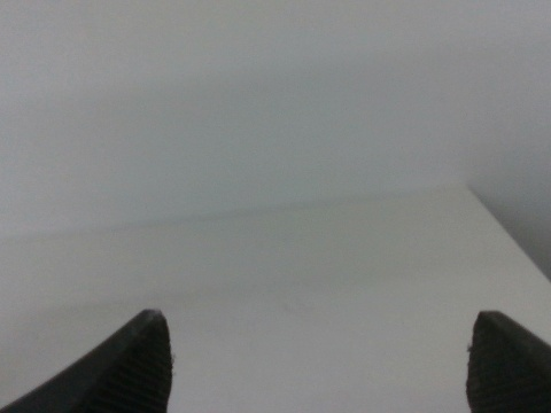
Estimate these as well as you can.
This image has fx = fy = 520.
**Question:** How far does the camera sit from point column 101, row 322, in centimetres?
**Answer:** 48.8 centimetres

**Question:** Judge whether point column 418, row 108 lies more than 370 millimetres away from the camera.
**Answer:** yes

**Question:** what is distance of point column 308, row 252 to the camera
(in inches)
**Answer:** 22.0 inches

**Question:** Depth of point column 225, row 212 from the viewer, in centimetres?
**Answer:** 68.0 centimetres

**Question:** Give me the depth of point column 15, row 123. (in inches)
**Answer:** 25.3 inches

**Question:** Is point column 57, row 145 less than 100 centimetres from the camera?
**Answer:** yes

